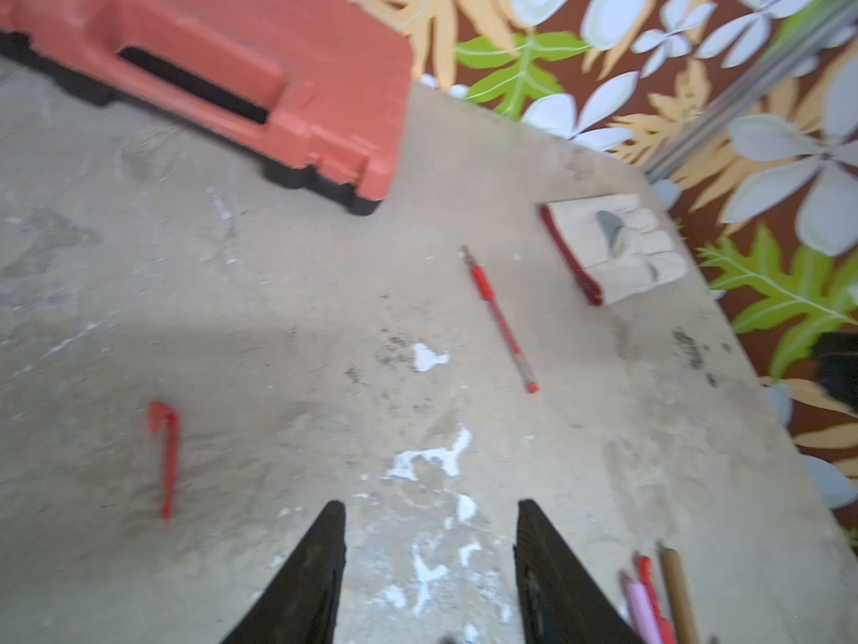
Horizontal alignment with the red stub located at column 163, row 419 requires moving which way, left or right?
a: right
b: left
b
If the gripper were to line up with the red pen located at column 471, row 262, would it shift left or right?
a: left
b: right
b
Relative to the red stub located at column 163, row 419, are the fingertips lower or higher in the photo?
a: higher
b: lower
b
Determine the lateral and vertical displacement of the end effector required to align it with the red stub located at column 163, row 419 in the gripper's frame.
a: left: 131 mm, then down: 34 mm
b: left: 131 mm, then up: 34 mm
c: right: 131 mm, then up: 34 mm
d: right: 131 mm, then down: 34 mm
a
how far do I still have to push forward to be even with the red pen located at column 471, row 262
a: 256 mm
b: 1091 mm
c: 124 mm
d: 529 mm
a
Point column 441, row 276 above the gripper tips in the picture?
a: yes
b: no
a
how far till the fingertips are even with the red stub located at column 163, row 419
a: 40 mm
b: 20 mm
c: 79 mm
c
